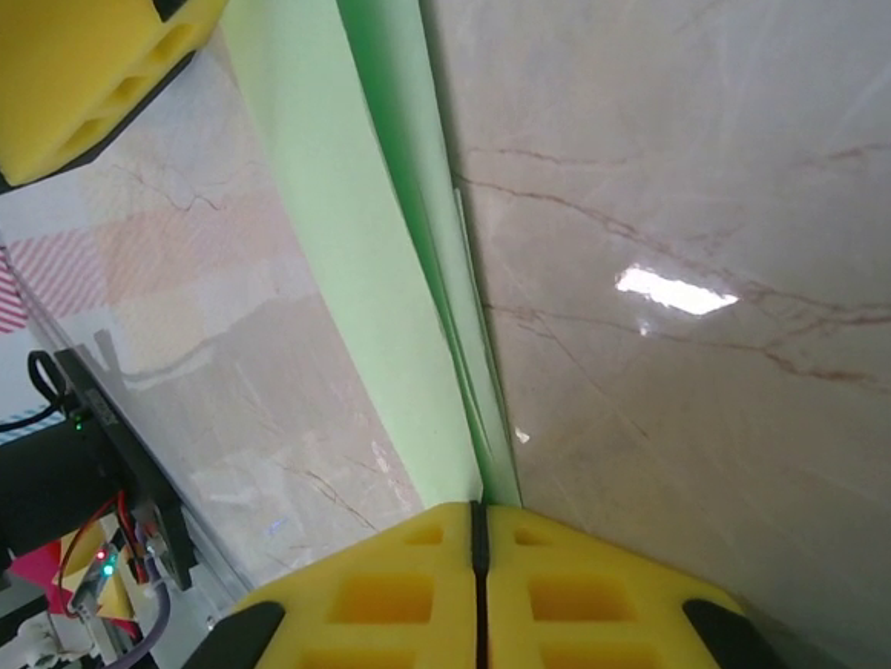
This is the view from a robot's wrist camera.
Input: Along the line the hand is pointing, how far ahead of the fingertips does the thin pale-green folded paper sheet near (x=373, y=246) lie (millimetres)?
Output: 19 millimetres from the fingertips.
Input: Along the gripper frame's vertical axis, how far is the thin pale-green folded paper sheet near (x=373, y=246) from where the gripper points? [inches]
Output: Move the gripper 1.6 inches up.
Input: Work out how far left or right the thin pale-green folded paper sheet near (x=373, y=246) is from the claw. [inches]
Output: I'd say 0.7 inches left.
